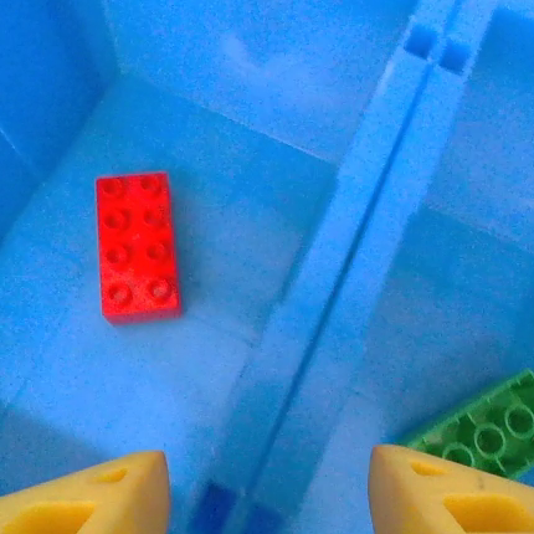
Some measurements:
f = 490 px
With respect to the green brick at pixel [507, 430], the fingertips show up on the left side of the frame.
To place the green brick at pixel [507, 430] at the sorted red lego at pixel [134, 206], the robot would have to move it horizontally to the left in the image.
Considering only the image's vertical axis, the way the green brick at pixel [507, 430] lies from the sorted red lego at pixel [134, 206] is down.
